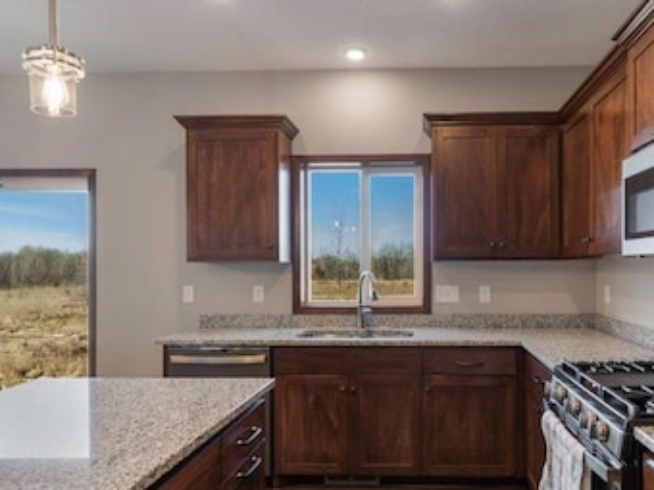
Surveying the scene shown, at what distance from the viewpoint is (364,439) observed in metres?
3.22

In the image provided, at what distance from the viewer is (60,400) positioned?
189 centimetres

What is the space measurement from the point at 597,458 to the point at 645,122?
4.24ft

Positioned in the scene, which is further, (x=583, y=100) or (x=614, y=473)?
(x=583, y=100)

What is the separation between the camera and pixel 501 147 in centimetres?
342

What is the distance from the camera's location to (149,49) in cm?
377

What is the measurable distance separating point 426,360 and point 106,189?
2.57 meters

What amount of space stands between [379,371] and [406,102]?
6.11 feet

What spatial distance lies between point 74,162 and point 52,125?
297 mm

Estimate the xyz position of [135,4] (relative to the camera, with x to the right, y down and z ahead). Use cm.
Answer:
(-96, -124, 317)

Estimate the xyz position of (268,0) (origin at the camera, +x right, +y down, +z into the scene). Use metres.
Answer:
(-0.28, -1.25, 3.02)

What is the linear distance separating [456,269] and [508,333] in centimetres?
58

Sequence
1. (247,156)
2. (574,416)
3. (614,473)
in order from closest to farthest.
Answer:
(614,473), (574,416), (247,156)

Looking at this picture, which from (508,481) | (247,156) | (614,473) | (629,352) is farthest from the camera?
(247,156)

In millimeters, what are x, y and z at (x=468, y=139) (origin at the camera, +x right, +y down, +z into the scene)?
(902, -666, 3469)

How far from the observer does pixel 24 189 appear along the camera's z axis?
445 cm

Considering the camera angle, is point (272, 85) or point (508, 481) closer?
point (508, 481)

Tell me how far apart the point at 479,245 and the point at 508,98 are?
1091 mm

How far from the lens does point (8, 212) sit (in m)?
4.49

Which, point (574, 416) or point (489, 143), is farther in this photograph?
point (489, 143)

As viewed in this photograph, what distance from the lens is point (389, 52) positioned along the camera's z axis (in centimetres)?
360

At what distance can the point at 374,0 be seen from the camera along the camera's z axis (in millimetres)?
2931

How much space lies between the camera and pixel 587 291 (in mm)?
3585
